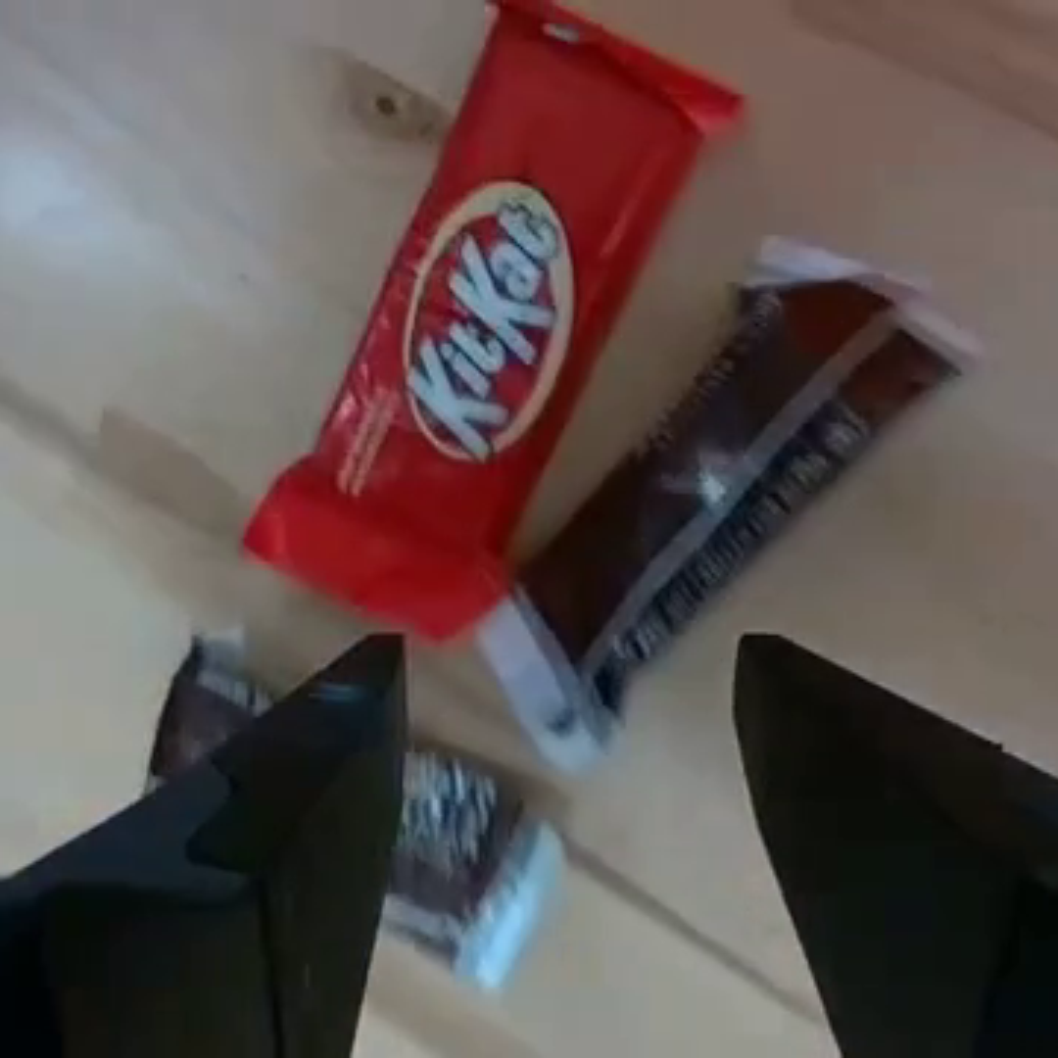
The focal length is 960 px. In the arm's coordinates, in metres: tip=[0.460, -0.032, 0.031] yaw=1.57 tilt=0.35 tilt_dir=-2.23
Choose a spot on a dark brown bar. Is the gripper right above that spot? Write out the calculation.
Dark brown bar: pixel (727, 468)
Going straight down, the gripper lands at: (618, 652)
Gap right in the image ≈ 0.013 m
Gap up in the image ≈ 0.024 m
Image right, in the arm's axes = (cos(yaw), sin(yaw)) = (cos(1.57), sin(1.57)) = (0.001, 1.000)
Image up, in the arm's axes = (-sin(yaw), cos(yaw)) = (-1.000, 0.001)
Move = gap right × image right + gap up × image up = 0.013 × (0.001, 1.000) + 0.024 × (-1.000, 0.001) = (-0.024, 0.013) m
New position = tip + move = (0.460, -0.032) + (-0.024, 0.013) = (0.436, -0.019) m
Distance to move = √((-0.024)² + 0.013²) = 0.027 m
Lined up (within 0.02 m)? 0.027 ≥ 0.02, so no
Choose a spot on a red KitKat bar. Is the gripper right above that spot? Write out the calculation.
Red KitKat bar: pixel (486, 336)
Going straight down, the gripper lands at: (618, 652)
Gap right in the image ≈ -0.020 m
Gap up in the image ≈ 0.040 m
Image right, in the arm's axes = (cos(yaw), sin(yaw)) = (cos(1.57), sin(1.57)) = (0.001, 1.000)
Image up, in the arm's axes = (-sin(yaw), cos(yaw)) = (-1.000, 0.001)
Move = gap right × image right + gap up × image up = -0.020 × (0.001, 1.000) + 0.040 × (-1.000, 0.001) = (-0.040, -0.020) m
New position = tip + move = (0.460, -0.032) + (-0.040, -0.020) = (0.420, -0.052) m
Distance to move = √((-0.040)² + (-0.020)²) = 0.045 m
Lined up (within 0.02 m)? 0.045 ≥ 0.02, so no
